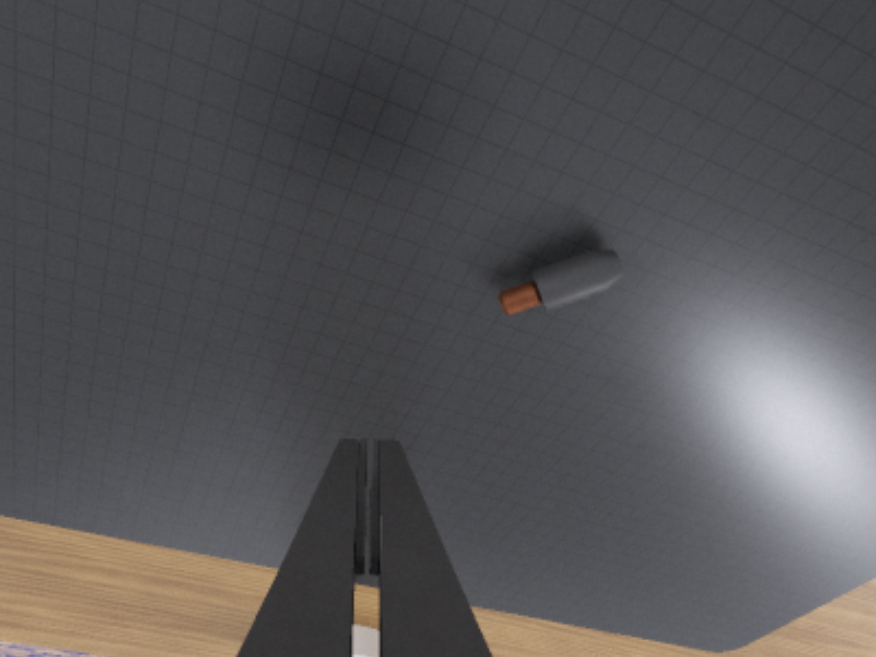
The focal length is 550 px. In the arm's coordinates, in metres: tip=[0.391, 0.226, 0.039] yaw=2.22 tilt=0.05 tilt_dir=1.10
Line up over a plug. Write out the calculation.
Plug: at (564, 282)
Spot straight below the gripper: (367, 265)
Gap right in the picture ≈ 0.068 m
Gap up in the picture ≈ 0.001 m
Picture right, in the arm's axes = (cos(yaw), sin(yaw)) = (cos(2.22), sin(2.22)) = (-0.605, 0.797)
Picture up, in the arm's axes = (-sin(yaw), cos(yaw)) = (-0.797, -0.605)
Move = gap right · picture right + gap up · picture up = 0.068 · (-0.605, 0.797) + 0.001 · (-0.797, -0.605) = (-0.042, 0.054) m
Goal = tip + move = (0.391, 0.226) + (-0.042, 0.054) = (0.349, 0.280) m
Length of the move = √((-0.042)² + 0.054²) = 0.068 m
Already lined up (within 0.02 m)? 0.068 ≥ 0.02, so no
